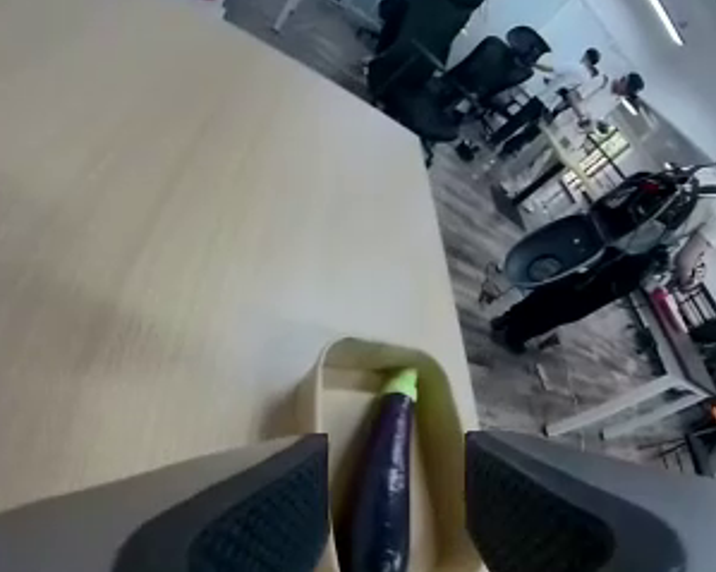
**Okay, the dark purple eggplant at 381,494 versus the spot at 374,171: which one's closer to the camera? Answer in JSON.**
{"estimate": "dark purple eggplant at 381,494"}

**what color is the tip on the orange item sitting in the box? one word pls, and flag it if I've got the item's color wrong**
Purple

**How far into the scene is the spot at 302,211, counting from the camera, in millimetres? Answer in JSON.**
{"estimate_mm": 340}

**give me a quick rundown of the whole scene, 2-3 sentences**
A gripper with two dark ridged fingers is over a light wood-look tabletop, with a dark purple eggplant in an open beige container between the fingers. Behind the table is a room with a grey wood-look floor, black office chairs and some people. The view is tilted and a bit blurry.

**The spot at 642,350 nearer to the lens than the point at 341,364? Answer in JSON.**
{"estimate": false}

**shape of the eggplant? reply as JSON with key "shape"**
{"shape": "elongated"}

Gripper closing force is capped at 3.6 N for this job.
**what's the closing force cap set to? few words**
3.6 N max

